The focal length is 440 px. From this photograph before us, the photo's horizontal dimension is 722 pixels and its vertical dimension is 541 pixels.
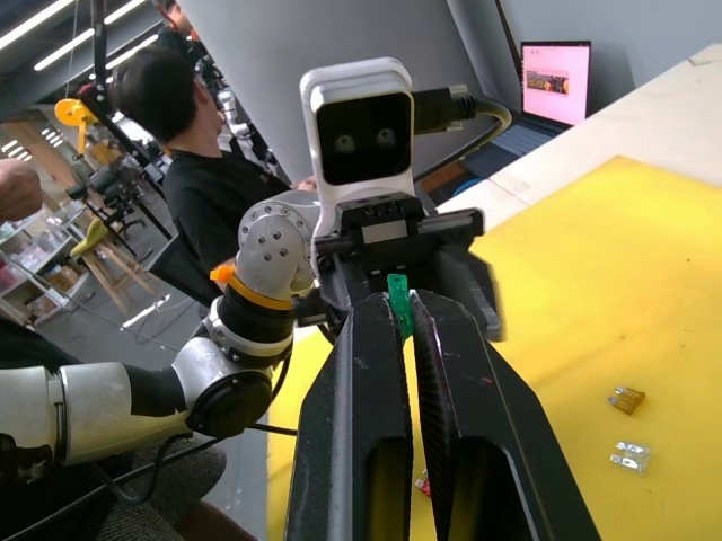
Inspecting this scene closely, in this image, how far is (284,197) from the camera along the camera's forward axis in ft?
1.031

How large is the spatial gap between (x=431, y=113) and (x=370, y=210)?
0.054 metres

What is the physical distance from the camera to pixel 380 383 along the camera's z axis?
2.56 inches

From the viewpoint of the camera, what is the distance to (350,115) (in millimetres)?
183

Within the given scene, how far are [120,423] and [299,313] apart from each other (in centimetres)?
20.8

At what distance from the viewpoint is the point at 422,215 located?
0.198m

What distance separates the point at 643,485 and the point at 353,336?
0.963 ft

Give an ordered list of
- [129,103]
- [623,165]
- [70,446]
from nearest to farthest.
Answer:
1. [70,446]
2. [623,165]
3. [129,103]

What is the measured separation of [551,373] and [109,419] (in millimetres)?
343

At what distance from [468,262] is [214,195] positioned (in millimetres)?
836

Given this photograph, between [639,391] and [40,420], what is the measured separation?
1.355 ft

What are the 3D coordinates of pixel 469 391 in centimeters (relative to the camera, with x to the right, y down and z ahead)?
(1.6, 1.8, 6.5)

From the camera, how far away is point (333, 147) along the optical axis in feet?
0.623

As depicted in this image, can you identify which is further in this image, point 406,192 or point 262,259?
point 262,259

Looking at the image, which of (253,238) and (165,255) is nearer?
(253,238)

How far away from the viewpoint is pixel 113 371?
32.8cm

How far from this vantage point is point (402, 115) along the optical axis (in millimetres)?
188

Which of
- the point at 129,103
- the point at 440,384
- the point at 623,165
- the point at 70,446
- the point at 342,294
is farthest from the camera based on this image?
the point at 129,103

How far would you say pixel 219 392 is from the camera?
1.084 feet

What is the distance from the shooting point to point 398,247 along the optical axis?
0.194 metres

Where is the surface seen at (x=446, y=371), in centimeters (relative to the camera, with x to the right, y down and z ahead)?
(1.3, 1.6, 6.8)

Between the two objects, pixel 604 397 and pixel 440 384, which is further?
pixel 604 397

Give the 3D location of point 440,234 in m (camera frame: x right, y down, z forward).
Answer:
(0.034, -0.014, 0.194)
